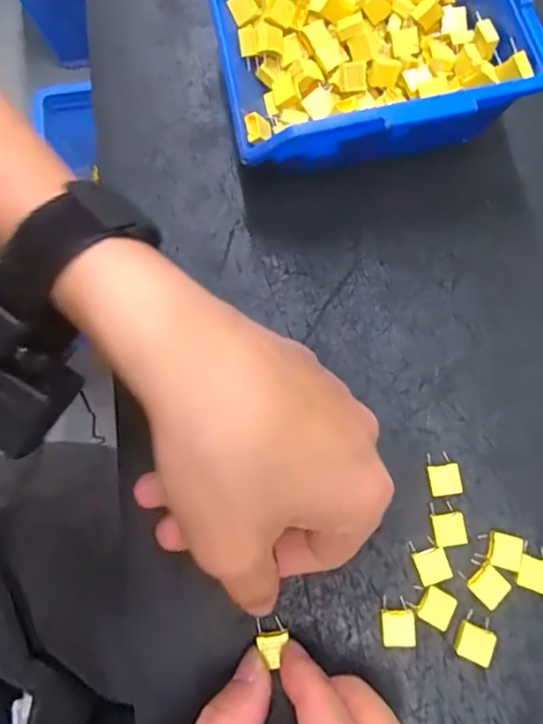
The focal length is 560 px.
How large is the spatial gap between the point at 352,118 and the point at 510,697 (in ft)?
0.787

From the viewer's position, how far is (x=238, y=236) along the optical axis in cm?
27.5

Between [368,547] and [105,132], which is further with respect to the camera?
[105,132]

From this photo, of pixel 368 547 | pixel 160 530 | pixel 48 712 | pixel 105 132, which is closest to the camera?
pixel 160 530

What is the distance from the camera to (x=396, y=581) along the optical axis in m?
0.250

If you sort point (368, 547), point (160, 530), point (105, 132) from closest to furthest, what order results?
point (160, 530)
point (368, 547)
point (105, 132)

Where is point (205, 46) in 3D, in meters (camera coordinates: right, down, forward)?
(-0.036, -0.174, 0.290)

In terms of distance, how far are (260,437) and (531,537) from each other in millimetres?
144

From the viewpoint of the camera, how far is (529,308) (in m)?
0.263

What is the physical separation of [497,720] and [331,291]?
188 mm

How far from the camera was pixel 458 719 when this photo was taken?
24.2 cm

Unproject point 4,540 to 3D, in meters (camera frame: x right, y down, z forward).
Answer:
(-0.168, 0.110, 0.378)

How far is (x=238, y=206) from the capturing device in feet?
0.911

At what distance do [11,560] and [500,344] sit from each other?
324 mm

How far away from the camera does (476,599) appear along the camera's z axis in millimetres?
244

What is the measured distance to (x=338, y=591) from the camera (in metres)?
0.252

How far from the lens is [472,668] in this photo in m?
0.243

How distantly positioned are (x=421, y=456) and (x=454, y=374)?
40mm

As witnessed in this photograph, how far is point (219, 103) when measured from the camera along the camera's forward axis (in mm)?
286

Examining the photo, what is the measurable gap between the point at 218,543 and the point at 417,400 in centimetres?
11.9

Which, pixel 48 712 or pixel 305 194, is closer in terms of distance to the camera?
pixel 305 194

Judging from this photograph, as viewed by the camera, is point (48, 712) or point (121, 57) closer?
point (121, 57)

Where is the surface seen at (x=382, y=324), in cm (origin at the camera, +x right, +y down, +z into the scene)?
(5.3, -1.9, 26.6)
